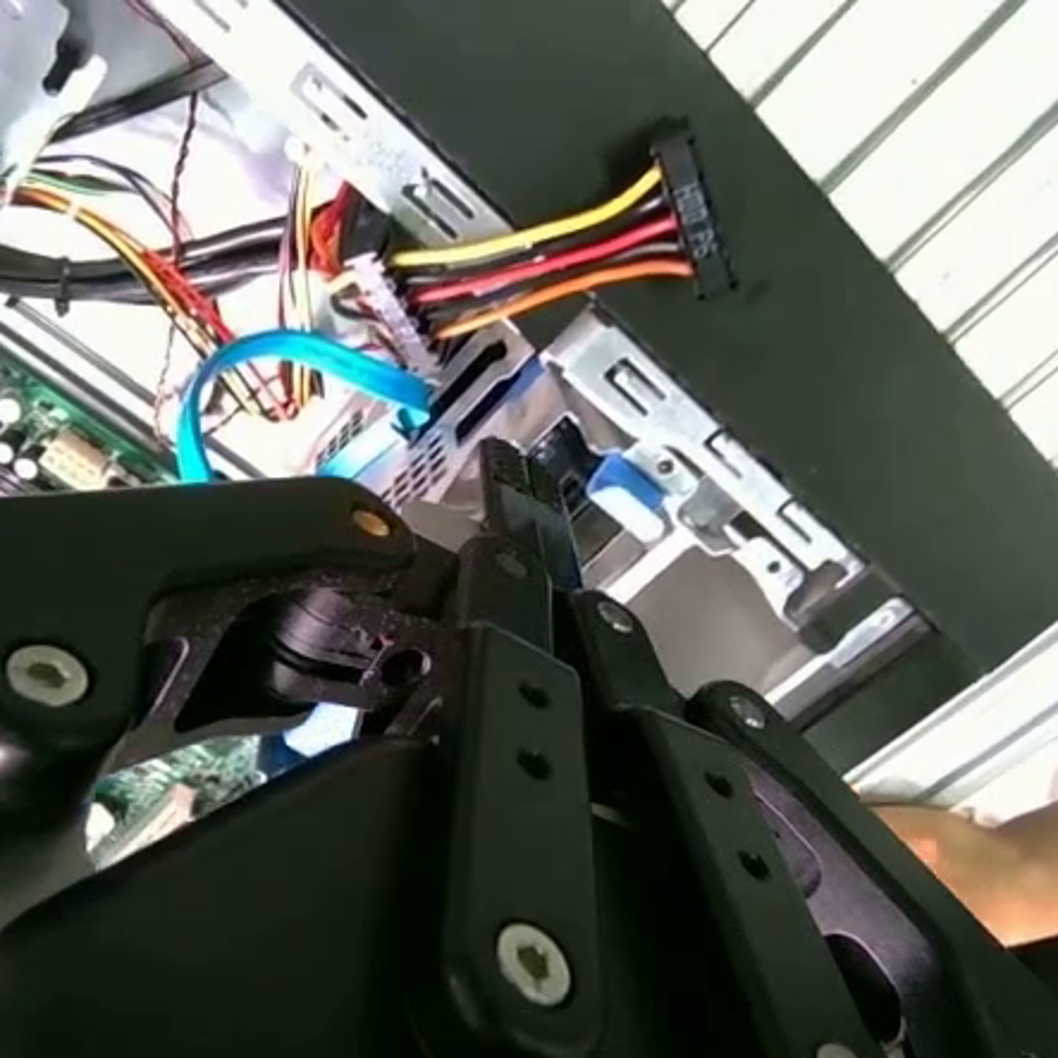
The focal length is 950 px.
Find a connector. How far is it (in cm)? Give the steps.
Location: (703, 240)
Edges: (668, 130), (718, 292)
Span in pixels = √((718 − 668)² + (292 − 130)²) = 170 px
Actual span ≈ 2.3 cm
Distance = focal length × actual span ÷ span in pixels = 950 × 2.3 ÷ 170 = 12.9 cm
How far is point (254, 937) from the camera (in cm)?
6.5
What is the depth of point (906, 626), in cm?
19.7
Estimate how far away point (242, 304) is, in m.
0.282
